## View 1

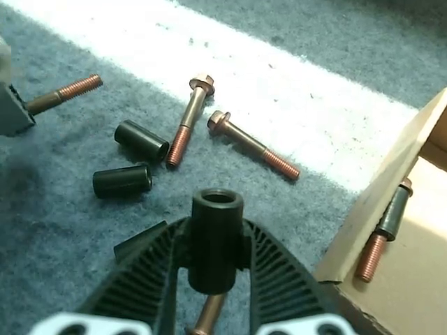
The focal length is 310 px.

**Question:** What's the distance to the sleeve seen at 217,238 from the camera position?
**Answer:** approx. 11.9 centimeters

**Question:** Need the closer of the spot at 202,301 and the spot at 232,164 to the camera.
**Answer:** the spot at 202,301

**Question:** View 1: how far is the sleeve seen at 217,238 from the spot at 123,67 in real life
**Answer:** approx. 19.0 centimeters

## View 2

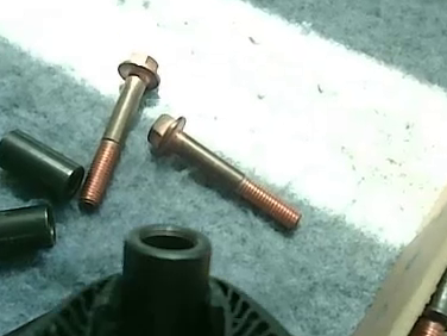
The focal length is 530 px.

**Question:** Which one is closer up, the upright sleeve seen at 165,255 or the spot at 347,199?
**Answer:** the upright sleeve seen at 165,255

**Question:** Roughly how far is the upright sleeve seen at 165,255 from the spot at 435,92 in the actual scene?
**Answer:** approx. 20.9 centimeters

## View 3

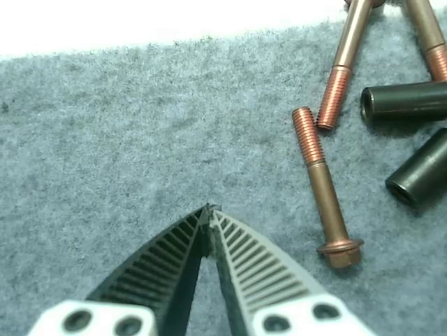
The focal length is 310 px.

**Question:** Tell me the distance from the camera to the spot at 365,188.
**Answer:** approx. 15.0 centimeters

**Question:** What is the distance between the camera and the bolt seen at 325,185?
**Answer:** approx. 14.4 centimeters

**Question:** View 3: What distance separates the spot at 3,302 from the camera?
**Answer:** approx. 16.7 centimeters

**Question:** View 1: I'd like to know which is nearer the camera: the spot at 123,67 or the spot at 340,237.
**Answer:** the spot at 340,237

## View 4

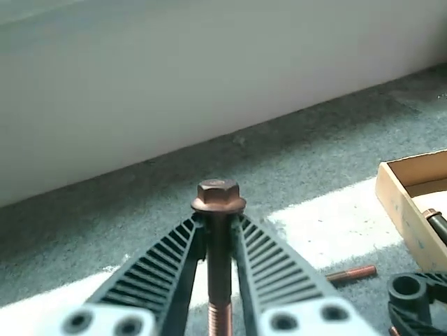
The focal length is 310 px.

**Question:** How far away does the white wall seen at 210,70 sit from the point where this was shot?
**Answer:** approx. 44.6 centimeters

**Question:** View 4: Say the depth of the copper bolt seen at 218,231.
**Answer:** approx. 12.1 centimeters

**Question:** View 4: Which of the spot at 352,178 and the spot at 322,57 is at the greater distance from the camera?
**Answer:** the spot at 322,57

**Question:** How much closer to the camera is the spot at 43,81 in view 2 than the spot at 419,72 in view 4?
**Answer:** 29.6 centimeters

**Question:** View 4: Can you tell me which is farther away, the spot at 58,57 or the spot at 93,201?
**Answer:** the spot at 93,201

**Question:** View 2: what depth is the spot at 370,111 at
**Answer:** approx. 26.7 centimeters

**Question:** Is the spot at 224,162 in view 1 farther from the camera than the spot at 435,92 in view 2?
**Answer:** no

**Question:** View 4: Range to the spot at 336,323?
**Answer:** approx. 7.0 centimeters

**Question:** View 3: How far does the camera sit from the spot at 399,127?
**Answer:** approx. 15.1 centimeters

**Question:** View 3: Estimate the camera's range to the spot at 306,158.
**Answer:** approx. 14.9 centimeters

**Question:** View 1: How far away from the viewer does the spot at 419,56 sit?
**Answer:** approx. 28.2 centimeters

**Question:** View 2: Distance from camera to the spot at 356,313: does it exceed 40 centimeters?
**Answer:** no

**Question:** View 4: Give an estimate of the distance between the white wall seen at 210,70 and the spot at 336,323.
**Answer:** approx. 41.5 centimeters

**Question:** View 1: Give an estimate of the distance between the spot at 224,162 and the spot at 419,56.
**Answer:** approx. 20.6 centimeters

